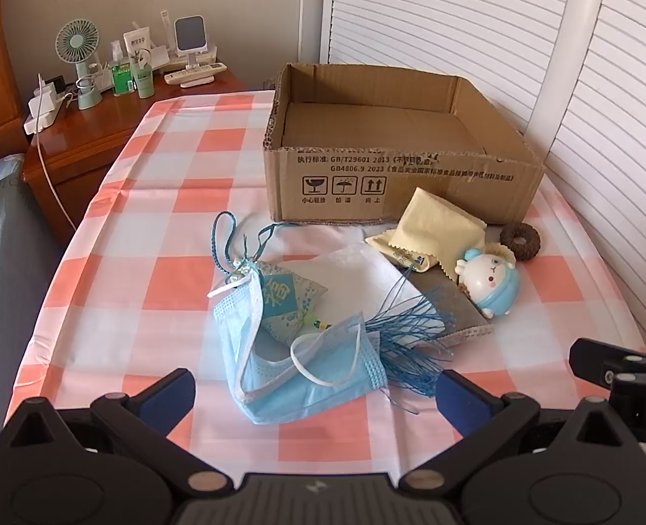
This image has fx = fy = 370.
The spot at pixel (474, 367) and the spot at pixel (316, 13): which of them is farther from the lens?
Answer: The spot at pixel (316, 13)
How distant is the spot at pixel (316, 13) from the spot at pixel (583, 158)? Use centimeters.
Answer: ~88 cm
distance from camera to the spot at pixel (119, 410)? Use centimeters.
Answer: ~8 cm
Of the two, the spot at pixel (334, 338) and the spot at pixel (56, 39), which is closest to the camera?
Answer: The spot at pixel (334, 338)
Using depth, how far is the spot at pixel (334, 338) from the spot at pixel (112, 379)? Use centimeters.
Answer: ~16 cm
